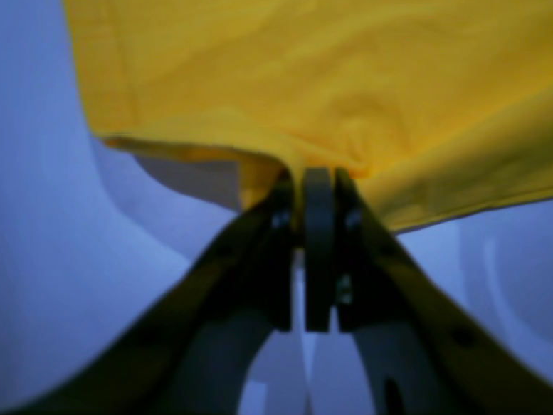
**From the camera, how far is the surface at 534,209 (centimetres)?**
15.1cm

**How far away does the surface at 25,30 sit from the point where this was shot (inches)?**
7.5in

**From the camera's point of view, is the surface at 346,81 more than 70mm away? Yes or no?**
yes

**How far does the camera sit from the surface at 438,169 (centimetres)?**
15.1cm

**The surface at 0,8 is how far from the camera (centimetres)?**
19.5cm

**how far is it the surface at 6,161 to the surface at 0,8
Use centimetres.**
7.6cm

